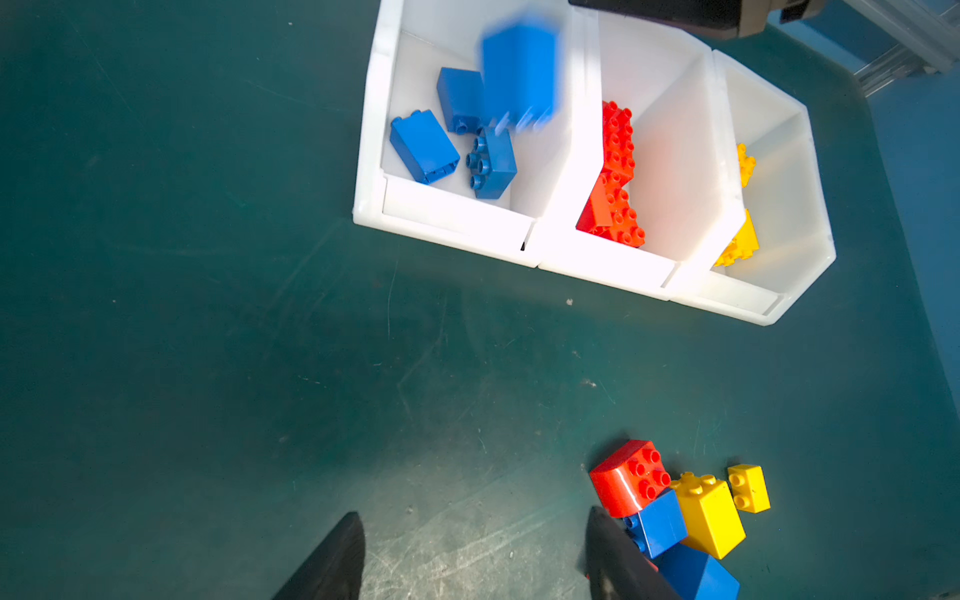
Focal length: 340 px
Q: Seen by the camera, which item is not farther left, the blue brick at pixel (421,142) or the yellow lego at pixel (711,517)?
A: the yellow lego
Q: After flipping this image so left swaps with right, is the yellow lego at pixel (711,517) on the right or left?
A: left
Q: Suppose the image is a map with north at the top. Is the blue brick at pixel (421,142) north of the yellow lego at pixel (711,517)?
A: yes
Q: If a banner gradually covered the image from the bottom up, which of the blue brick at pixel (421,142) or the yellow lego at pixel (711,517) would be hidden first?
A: the yellow lego
